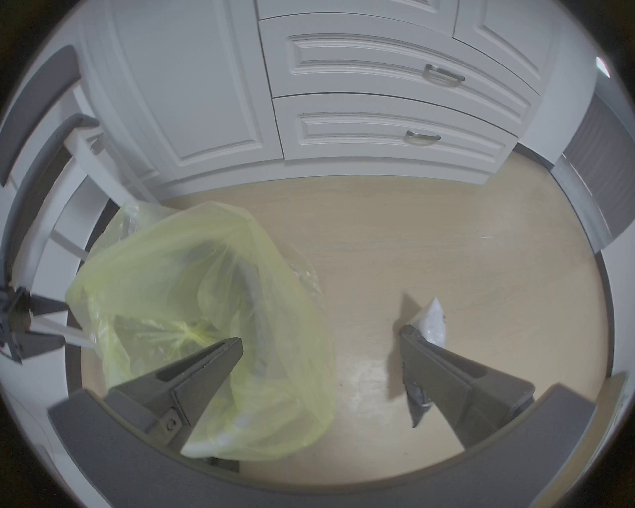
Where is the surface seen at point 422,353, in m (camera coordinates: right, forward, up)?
(0.050, 0.067, -0.047)

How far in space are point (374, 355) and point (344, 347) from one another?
0.07m

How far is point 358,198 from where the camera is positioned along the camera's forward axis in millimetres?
491

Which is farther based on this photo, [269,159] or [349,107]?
[269,159]

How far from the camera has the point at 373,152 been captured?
0.44 metres

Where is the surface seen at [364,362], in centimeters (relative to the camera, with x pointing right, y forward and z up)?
(9.5, 30.5, -21.8)

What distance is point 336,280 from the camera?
38.7 cm

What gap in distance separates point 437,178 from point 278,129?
56.5cm

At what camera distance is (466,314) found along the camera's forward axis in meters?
0.33

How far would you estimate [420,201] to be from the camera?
480mm

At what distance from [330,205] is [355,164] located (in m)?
0.16

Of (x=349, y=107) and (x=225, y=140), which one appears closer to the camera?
(x=349, y=107)

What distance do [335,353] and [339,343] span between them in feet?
0.07

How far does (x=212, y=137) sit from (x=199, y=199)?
0.25 metres

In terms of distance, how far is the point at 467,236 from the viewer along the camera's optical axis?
0.42m

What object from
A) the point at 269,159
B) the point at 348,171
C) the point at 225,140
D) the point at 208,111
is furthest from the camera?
the point at 348,171

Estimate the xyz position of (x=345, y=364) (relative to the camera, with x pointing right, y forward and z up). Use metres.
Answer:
(0.056, 0.306, -0.219)

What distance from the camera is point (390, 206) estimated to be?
0.47 metres

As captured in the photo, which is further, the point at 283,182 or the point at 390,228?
the point at 283,182

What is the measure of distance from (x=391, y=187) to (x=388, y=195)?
0.154 feet

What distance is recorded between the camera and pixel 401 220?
1.480 ft

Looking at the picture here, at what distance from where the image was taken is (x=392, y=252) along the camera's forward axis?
1.342ft

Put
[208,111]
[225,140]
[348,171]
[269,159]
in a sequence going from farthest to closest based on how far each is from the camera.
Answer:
[348,171]
[269,159]
[225,140]
[208,111]
